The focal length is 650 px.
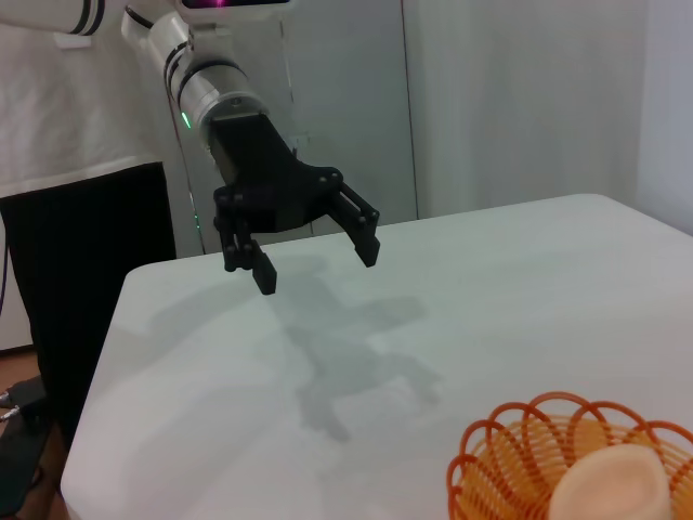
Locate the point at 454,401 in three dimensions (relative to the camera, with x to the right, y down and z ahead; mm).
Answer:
(74, 103, 483)

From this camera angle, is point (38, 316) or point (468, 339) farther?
point (38, 316)

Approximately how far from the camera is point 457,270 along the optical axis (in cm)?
70.3

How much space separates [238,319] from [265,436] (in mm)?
192

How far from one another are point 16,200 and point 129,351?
2.215 feet

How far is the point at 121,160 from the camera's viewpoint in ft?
3.962

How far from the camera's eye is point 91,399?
52.5 centimetres

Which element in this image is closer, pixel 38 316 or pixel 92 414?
pixel 92 414

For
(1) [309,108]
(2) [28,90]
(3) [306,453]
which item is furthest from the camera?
(1) [309,108]

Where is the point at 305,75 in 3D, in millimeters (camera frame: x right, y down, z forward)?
(-147, -572, 2017)

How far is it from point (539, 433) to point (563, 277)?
1.099 feet

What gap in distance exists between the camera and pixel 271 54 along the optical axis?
2002 mm

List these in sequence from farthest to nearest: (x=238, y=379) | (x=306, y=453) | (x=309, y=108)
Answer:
(x=309, y=108)
(x=238, y=379)
(x=306, y=453)

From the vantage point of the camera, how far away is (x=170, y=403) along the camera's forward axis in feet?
1.672

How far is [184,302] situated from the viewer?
2.226 ft

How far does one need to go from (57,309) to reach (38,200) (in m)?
0.209

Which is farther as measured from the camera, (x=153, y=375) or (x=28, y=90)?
(x=28, y=90)

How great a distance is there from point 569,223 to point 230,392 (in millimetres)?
488

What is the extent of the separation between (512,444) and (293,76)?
181.0 cm

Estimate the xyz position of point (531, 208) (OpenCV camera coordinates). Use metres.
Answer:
(0.235, -0.071, 0.872)

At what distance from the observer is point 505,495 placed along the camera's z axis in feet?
1.110

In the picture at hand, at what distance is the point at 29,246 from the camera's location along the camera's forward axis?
1160 millimetres

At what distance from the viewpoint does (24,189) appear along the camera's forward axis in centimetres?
110.2
